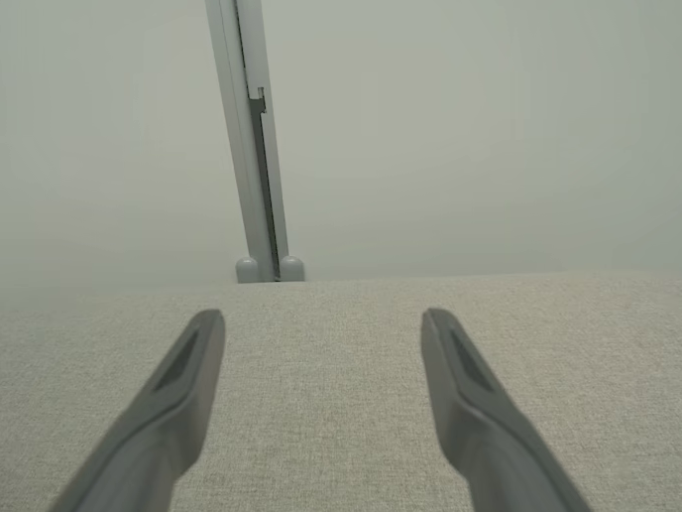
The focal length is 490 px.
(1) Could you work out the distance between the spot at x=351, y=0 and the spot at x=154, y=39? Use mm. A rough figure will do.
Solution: Roughly 267 mm.
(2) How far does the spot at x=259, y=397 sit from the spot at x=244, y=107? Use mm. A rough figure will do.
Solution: Best guess: 502 mm.
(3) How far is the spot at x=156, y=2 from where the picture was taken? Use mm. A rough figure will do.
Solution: The camera is 638 mm from the spot at x=156, y=2.
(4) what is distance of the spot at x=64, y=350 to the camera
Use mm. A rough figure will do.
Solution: Depth: 373 mm.
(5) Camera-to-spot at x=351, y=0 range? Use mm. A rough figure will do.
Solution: 635 mm from the camera.
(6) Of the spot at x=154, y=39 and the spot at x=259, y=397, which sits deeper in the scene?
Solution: That's the spot at x=154, y=39.
